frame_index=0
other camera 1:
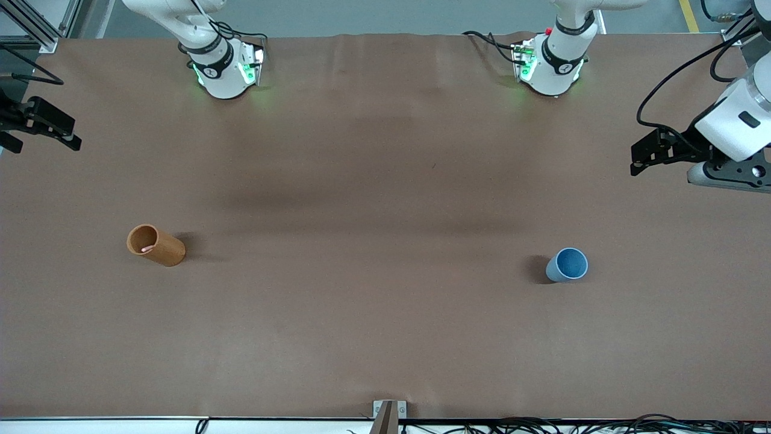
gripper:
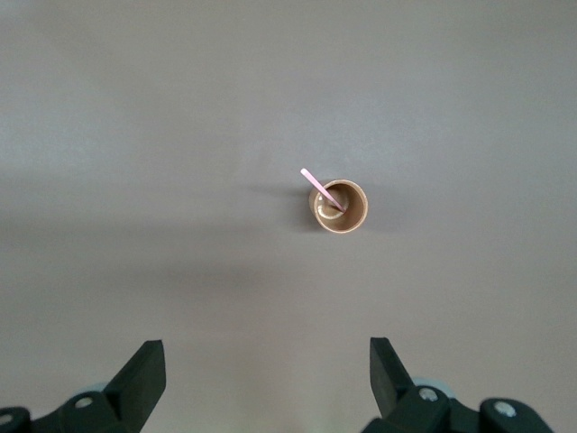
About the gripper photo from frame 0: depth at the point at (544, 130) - 630 millimeters
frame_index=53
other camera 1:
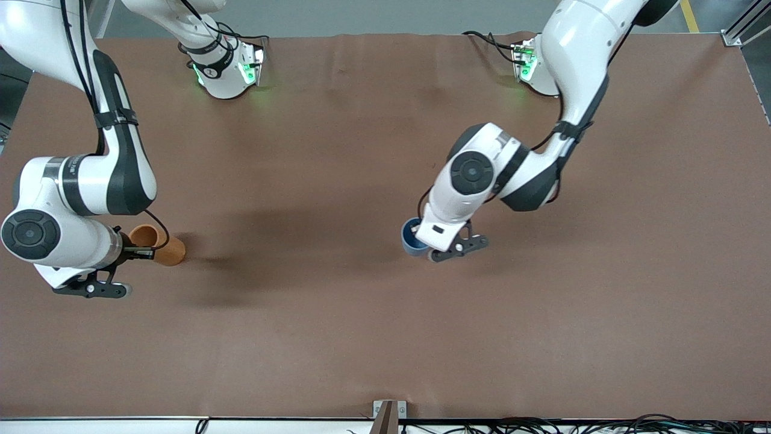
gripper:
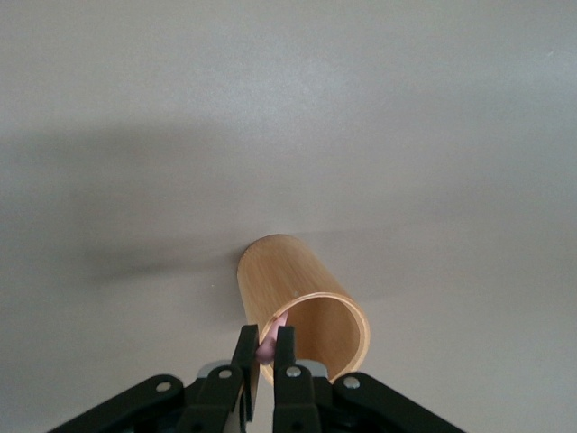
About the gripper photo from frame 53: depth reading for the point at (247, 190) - 328 millimeters
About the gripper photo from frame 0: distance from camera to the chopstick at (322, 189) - 530 millimeters
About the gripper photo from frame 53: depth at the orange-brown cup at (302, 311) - 335 millimeters
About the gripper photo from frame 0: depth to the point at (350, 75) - 621 millimeters
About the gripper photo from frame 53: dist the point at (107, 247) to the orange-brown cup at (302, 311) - 189 millimeters
